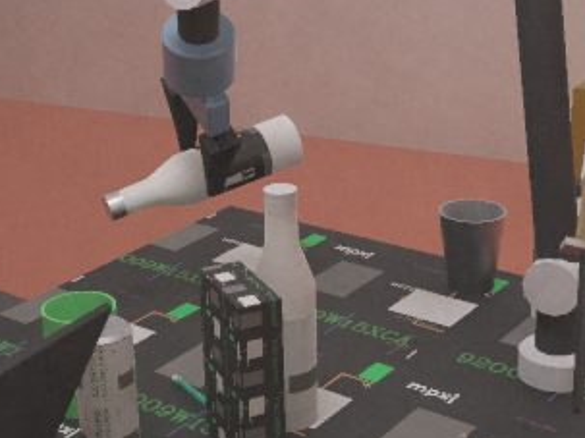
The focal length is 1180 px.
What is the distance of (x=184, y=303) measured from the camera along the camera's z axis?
1385 millimetres

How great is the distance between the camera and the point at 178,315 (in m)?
1.356

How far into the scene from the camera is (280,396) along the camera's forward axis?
1026 mm

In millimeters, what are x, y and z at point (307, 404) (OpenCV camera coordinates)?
(14, 173, 1116)

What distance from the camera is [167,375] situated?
4.012 ft

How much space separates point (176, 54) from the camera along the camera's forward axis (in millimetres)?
1147

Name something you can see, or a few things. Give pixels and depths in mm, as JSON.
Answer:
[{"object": "cup", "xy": [472, 244], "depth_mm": 1361}, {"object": "bottle", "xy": [298, 303], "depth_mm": 1074}, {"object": "box", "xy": [244, 369], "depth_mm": 1001}, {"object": "can", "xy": [111, 402], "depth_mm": 1025}]

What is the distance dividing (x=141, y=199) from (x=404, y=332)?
32.2cm

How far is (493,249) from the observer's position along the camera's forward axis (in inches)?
54.04

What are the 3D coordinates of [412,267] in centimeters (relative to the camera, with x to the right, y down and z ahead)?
(14.7, 5.9, 147.3)

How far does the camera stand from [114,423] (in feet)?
3.390

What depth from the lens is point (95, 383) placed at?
1.018m
